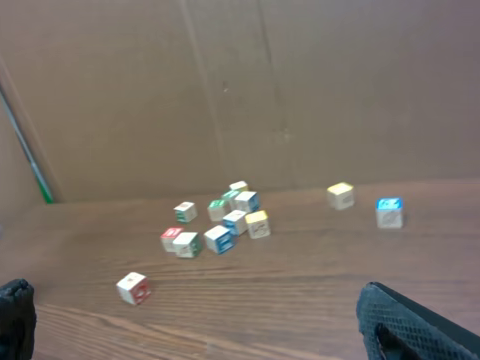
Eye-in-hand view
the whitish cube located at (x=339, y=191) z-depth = 0.523 m
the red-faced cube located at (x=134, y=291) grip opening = 0.043 m
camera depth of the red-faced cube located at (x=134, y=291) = 0.436 m
